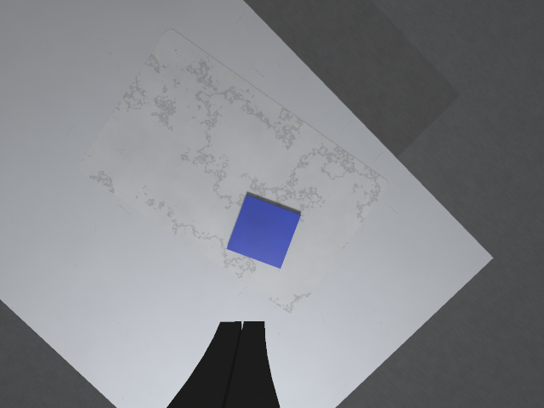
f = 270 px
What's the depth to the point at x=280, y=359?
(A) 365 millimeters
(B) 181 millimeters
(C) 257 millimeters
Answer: A
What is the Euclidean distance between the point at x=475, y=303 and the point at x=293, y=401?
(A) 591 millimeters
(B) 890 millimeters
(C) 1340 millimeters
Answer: C
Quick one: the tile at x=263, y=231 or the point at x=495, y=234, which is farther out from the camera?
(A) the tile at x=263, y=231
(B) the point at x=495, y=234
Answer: B
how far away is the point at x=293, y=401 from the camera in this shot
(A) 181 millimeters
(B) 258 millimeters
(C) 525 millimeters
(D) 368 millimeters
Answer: D
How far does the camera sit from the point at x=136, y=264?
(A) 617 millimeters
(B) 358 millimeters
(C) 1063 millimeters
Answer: B
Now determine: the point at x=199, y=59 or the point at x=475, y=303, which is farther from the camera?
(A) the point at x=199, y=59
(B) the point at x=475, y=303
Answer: B
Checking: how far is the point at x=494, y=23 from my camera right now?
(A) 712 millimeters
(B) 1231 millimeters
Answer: B
